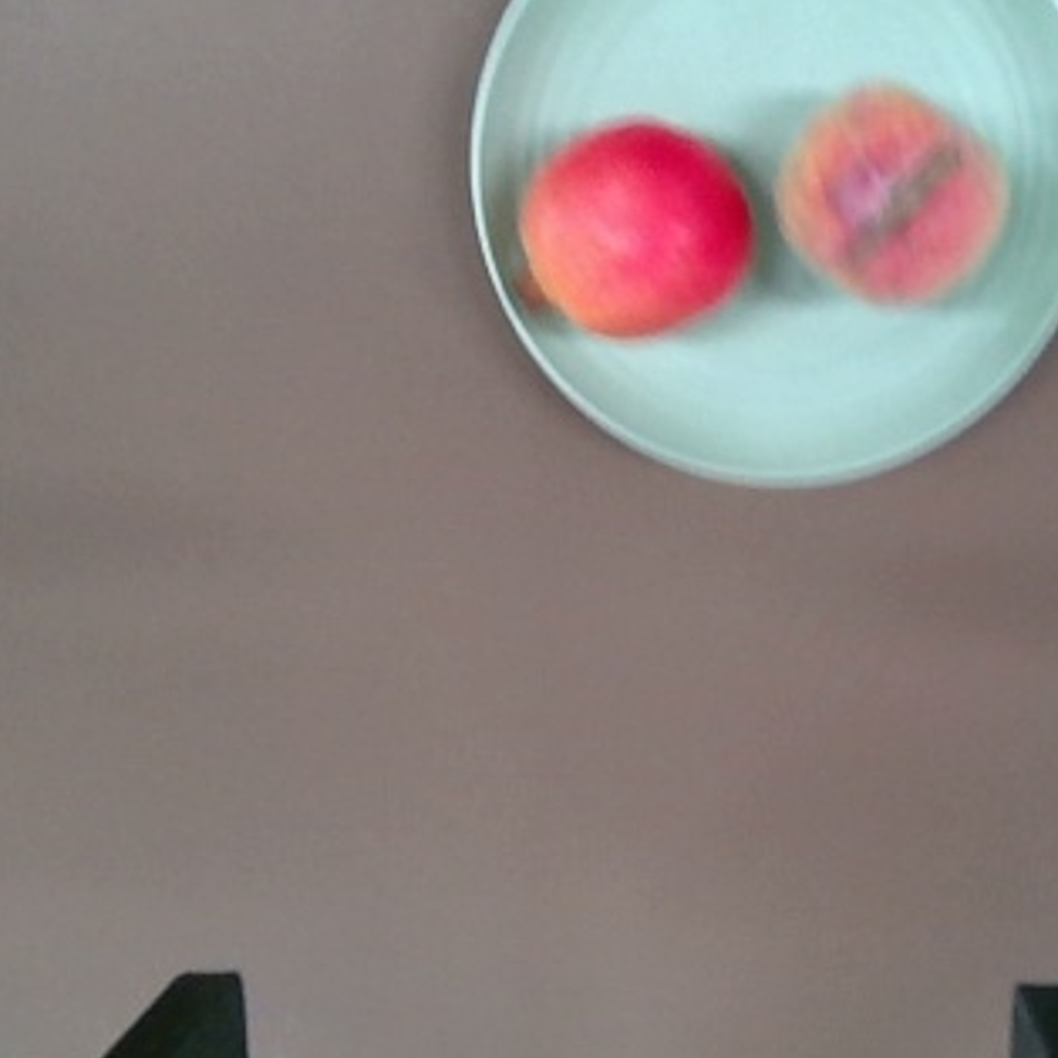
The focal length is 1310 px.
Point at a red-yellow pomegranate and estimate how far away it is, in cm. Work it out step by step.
Pixel: (638, 220)
Opposite edges: (524, 239), (752, 215)
Apparent span = √((752 − 524)² + (239 − 215)²) = 229 px
Physical span ≈ 7.9 cm
Distance from the camera = focal length × physical span / apparent span = 1310 × 7.9 / 229 = 45.2 cm
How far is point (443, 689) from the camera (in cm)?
57.0
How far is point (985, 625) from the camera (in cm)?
55.9
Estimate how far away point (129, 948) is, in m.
0.62
